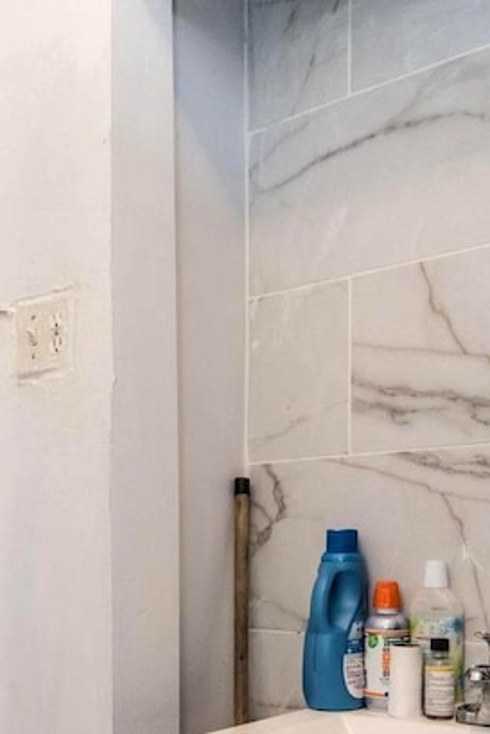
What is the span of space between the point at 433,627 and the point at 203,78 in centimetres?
93

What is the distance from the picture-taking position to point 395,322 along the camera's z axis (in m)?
1.36

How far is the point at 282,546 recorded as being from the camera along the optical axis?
1.43 m

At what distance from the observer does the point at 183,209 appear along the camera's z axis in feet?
4.77

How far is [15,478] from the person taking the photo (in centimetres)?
129

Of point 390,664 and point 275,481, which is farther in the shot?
point 275,481

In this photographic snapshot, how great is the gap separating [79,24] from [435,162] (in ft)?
1.72

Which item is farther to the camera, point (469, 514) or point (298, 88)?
point (298, 88)

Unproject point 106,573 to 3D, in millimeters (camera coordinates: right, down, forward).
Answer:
(-180, 270, 1145)

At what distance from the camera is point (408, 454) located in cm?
131

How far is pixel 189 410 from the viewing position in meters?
1.39

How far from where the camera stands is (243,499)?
4.74ft

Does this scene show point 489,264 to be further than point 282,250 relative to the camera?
No

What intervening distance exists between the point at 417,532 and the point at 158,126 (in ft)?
2.24

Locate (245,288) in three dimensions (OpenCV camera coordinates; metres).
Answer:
(0.00, -0.12, 1.56)

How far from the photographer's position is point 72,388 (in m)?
1.24

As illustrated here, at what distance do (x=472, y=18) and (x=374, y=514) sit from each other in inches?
27.9

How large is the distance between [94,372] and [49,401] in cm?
9

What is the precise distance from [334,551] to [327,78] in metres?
0.75

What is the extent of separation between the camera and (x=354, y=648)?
4.11 feet

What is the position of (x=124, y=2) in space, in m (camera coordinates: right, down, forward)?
(-0.16, -0.47, 1.33)
